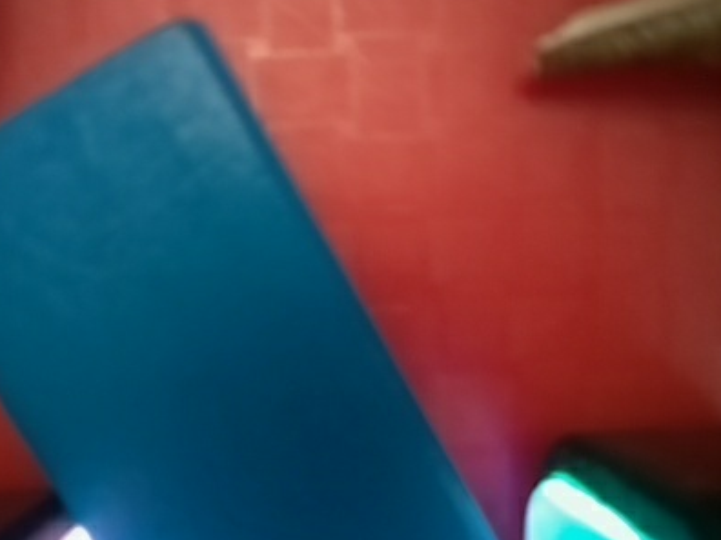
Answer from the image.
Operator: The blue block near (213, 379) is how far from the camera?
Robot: Approximately 2.0 inches.
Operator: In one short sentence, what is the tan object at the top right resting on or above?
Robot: It is on or just above the red surface.
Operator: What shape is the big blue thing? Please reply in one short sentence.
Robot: It looks like a long rectangle with slightly rounded corners.
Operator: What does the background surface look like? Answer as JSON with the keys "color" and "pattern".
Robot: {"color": "red", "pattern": "faint grid of squares"}
